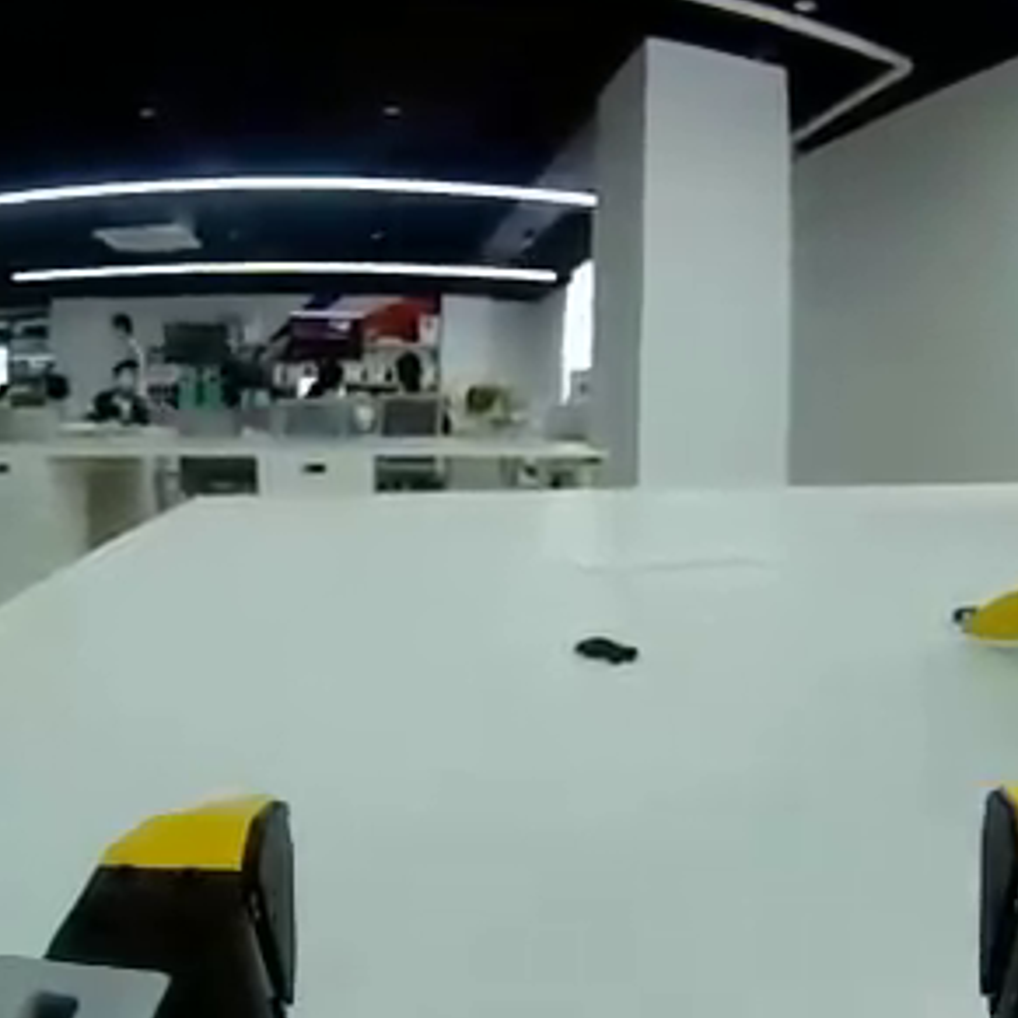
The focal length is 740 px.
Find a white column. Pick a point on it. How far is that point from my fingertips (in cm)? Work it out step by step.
Where the fingertips would meet: at (600, 751), depth ≈ 12.4 cm
White column: at (694, 124), depth ≈ 304.1 cm
Ahead = object depth − fingertip depth = 304.1 − 12.4 = 291.7 cm
Right of the fingertips ≈ 35.5 cm
Down from the fingertips ≈ -156.4 cm
Distance = √(ahead² + right² + down²) = √(291.7² + 35.5² + (-156.4)²) = 332.9 cm
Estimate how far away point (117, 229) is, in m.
4.639
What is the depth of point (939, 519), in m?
0.866
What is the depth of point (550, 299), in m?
5.678
